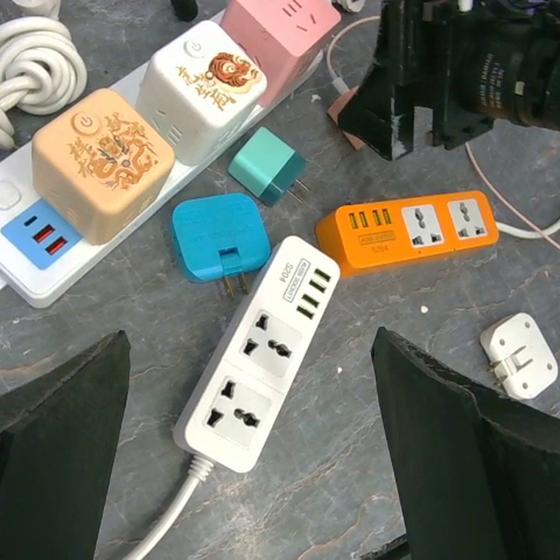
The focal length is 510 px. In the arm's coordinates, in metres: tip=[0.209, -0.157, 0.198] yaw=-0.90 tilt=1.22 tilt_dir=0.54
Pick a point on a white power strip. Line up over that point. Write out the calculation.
White power strip: at (224, 425)
Spot straight below the gripper: (150, 400)
Error right in the picture ~ 0.040 m
Error up in the picture ~ -0.016 m
Picture right, in the arm's axes = (cos(yaw), sin(yaw)) = (cos(-0.90), sin(-0.90)) = (0.622, -0.783)
Picture up, in the arm's axes = (-sin(yaw), cos(yaw)) = (0.783, 0.622)
Move = error right * picture right + error up * picture up = 0.040 * (0.622, -0.783) + (-0.016) * (0.783, 0.622) = (0.012, -0.041) m
Target = tip + move = (0.209, -0.157) + (0.012, -0.041) = (0.221, -0.198) m
Length of the move = sqrt(0.012**2 + (-0.041)**2) = 0.043 m
Lined up to begin with (within 0.02 m)? 0.043 >= 0.02, so no
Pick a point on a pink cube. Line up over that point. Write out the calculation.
Pink cube: at (280, 29)
Spot straight below the gripper: (150, 400)
Error right in the picture ~ 0.052 m
Error up in the picture ~ 0.227 m
Picture right, in the arm's axes = (cos(yaw), sin(yaw)) = (cos(-0.90), sin(-0.90)) = (0.622, -0.783)
Picture up, in the arm's axes = (-sin(yaw), cos(yaw)) = (0.783, 0.622)
Move = error right * picture right + error up * picture up = 0.052 * (0.622, -0.783) + 0.227 * (0.783, 0.622) = (0.210, 0.100) m
Target = tip + move = (0.209, -0.157) + (0.210, 0.100) = (0.419, -0.057) m
Length of the move = sqrt(0.210**2 + 0.100**2) = 0.233 m
Lined up to begin with (within 0.02 m)? 0.233 >= 0.02, so no
